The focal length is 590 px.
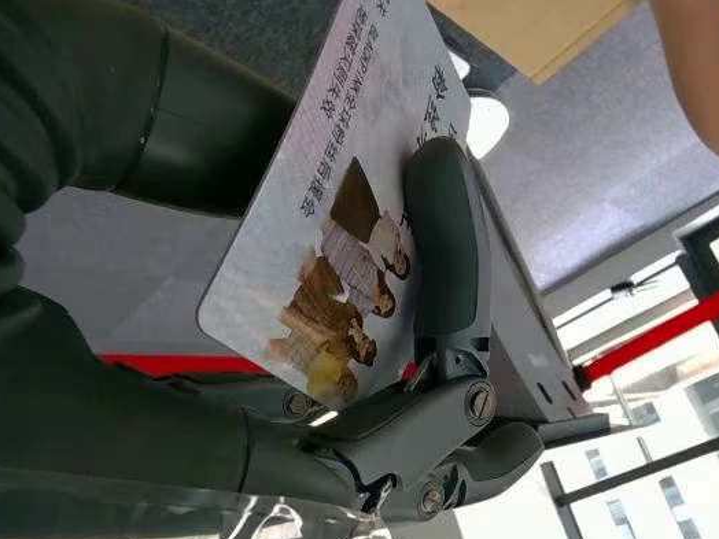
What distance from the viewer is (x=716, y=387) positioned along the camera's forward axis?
3128 millimetres

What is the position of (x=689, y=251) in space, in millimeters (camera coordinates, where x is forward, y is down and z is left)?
(3205, -106, -1906)

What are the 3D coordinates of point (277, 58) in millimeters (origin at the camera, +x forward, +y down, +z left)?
(1444, -497, 186)

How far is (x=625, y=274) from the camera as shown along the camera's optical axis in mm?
3241

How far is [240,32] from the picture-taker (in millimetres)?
1349

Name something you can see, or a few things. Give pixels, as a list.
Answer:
- card [325,217]

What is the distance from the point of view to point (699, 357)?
3.242m

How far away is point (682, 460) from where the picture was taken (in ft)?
10.381

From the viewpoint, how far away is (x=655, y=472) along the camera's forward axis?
3266 mm

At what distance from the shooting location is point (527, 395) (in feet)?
3.525

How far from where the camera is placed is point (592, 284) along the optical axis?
3362 millimetres
